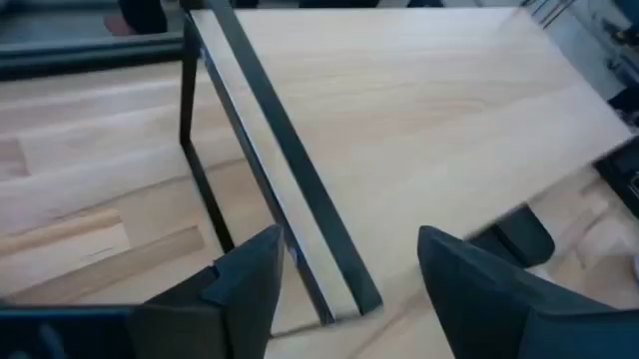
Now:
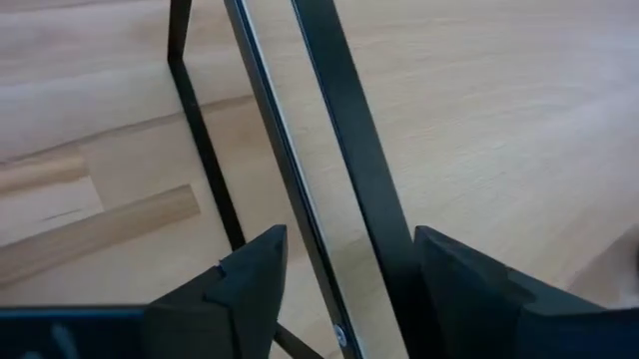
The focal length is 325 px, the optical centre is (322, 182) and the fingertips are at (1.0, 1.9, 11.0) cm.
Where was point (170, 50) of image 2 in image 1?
[181, 134]
